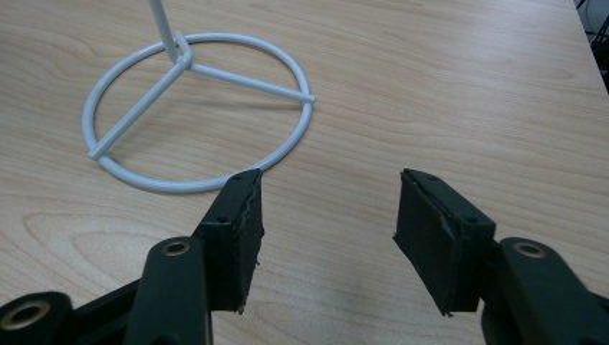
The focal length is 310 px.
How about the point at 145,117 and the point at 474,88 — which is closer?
the point at 145,117

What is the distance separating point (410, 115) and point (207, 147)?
123mm

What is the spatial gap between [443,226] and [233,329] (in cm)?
9.1

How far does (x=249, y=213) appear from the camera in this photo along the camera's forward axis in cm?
8.3

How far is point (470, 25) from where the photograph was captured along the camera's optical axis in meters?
0.26

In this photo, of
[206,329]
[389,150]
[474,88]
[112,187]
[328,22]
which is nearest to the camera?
[206,329]

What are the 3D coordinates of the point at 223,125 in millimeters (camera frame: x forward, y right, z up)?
(183, -47, 27)

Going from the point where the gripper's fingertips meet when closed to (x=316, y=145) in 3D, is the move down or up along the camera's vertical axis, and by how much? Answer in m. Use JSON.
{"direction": "up", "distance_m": 0.021}

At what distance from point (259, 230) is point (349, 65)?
162mm

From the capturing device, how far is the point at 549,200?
0.532 ft

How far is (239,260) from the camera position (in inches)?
2.85

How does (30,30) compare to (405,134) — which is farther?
(30,30)

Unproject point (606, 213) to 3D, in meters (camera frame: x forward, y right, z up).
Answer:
(0.159, 0.155, -0.021)

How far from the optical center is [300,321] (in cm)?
12.5

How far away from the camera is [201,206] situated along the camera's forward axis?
152 mm

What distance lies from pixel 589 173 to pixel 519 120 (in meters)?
0.05

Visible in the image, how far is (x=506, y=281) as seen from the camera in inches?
2.41

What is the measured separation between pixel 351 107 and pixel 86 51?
0.626 ft

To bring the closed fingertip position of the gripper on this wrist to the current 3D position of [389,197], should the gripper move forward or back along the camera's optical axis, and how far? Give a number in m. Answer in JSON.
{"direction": "forward", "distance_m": 0.047}

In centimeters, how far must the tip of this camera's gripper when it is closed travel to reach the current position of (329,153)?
6.5

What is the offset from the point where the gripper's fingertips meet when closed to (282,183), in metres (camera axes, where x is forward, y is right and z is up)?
(0.049, -0.020, 0.001)

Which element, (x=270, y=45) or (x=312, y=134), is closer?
(x=312, y=134)

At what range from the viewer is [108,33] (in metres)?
0.23

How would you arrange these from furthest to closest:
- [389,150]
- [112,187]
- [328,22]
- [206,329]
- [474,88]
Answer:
[328,22], [474,88], [389,150], [112,187], [206,329]

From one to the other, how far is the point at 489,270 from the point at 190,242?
0.218 ft

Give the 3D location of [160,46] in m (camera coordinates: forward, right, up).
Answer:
(0.220, -0.102, 0.089)

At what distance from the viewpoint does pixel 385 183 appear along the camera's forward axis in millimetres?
164
